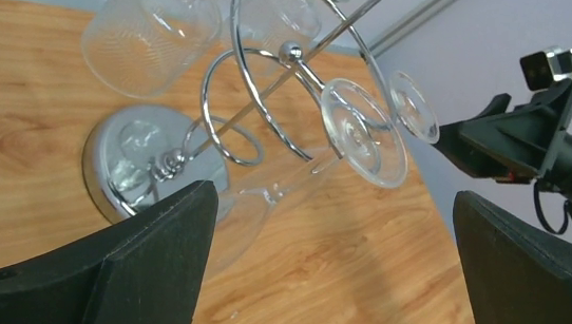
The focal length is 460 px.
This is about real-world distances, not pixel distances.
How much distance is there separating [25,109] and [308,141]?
0.363 metres

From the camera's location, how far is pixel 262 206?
306mm

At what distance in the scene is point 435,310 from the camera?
693 mm

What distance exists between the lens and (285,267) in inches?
20.92

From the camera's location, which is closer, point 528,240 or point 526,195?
point 528,240

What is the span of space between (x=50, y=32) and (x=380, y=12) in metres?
0.590

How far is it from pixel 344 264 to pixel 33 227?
0.364 meters

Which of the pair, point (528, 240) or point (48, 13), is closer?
point (528, 240)

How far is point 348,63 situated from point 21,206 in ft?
2.083

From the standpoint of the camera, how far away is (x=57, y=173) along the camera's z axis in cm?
40.7

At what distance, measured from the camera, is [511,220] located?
107mm

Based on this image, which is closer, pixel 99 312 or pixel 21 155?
pixel 99 312

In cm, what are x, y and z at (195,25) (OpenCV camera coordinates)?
(-5.7, -8.8, 29.7)

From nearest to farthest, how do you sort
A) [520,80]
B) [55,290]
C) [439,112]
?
1. [55,290]
2. [520,80]
3. [439,112]

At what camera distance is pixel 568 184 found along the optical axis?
41.2 centimetres

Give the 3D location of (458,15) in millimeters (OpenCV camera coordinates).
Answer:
(340, -289, 852)

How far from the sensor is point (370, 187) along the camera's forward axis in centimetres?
72.9

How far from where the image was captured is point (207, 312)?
44.2cm

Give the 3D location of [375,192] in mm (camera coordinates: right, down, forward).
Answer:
(145, 49, 729)

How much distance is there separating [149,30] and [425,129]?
221 mm

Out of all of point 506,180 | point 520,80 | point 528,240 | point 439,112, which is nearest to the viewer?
point 528,240

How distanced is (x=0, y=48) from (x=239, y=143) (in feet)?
0.844

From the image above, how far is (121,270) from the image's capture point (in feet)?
0.298
